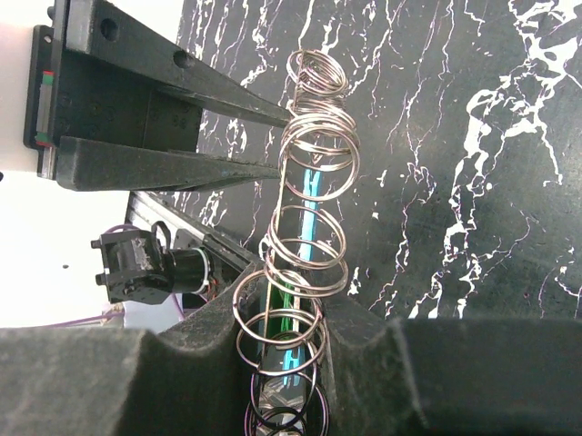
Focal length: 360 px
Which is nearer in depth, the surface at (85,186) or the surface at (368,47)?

surface at (85,186)

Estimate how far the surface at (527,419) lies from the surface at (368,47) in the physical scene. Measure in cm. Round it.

37

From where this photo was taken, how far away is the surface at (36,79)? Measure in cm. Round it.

14

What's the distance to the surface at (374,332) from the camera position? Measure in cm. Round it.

7

